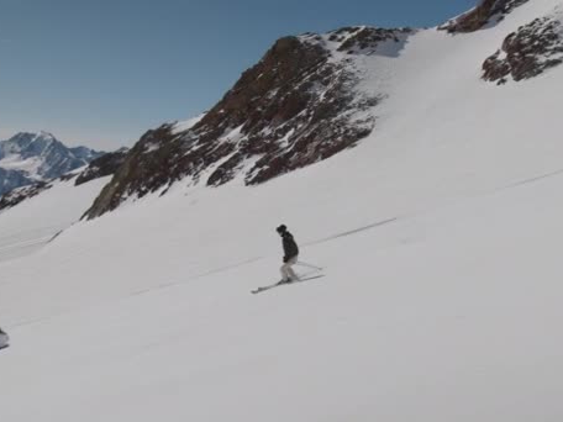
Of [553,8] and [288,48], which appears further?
[288,48]

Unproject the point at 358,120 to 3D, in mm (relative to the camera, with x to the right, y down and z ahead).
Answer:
(6710, -7889, 42184)

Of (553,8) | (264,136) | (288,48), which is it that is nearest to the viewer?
(553,8)

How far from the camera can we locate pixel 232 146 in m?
53.3

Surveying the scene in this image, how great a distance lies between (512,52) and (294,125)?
2030cm

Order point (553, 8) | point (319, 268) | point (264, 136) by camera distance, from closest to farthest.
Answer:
point (319, 268) < point (553, 8) < point (264, 136)

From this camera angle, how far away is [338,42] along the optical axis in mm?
57688

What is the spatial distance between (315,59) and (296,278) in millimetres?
45734

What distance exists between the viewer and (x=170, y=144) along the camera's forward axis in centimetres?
6574

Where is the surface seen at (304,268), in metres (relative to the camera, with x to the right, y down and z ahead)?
(0.72, 1.80, 15.29)

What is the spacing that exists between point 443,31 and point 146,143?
4618 cm

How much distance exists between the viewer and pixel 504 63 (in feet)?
125

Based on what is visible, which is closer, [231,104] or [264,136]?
[264,136]

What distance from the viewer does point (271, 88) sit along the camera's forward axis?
57777 mm

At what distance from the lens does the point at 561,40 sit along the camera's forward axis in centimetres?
3612

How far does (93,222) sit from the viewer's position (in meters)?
58.9

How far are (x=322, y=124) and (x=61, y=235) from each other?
1482 inches

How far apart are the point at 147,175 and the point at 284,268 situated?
2103 inches

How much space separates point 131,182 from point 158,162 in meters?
6.16

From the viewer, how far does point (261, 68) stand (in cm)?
6339

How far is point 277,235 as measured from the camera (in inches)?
1085

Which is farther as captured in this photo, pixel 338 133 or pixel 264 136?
pixel 264 136

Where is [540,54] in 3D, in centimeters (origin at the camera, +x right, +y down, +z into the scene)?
(1968, -1191, 3597)
